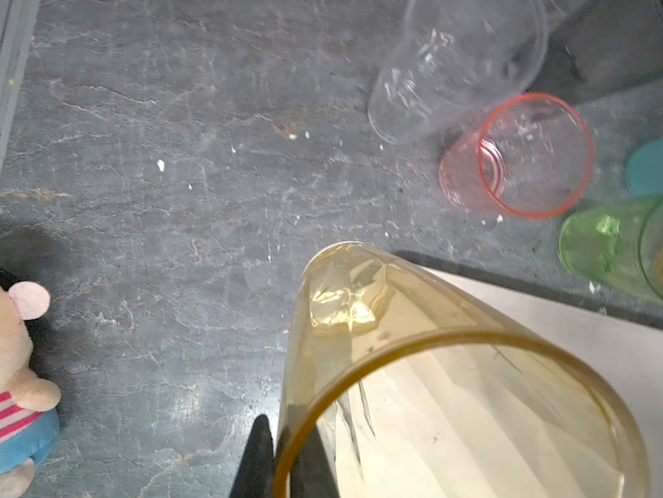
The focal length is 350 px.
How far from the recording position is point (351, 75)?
339mm

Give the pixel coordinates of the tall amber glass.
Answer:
(463, 400)

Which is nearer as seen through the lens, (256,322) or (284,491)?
(284,491)

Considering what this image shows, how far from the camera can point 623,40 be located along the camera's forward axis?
260 millimetres

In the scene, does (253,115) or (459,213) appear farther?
(459,213)

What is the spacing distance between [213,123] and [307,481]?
1.034ft

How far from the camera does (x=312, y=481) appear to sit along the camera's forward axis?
7.1 cm

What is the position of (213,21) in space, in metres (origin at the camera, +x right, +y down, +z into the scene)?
(-0.114, -0.203, 0.318)

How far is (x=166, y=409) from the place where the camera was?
1.071 feet

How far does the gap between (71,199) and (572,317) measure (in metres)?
0.494

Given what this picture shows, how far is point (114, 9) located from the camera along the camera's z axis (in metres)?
0.304

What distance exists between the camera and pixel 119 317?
1.037 ft

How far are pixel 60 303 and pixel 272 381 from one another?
21.6 cm

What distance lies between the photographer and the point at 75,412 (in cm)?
31.4

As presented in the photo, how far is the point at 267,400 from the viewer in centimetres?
34.1

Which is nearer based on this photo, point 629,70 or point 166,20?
point 629,70

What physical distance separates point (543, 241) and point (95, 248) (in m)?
0.434

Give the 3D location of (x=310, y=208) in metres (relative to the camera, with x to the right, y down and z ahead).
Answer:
(-0.023, -0.037, 0.339)
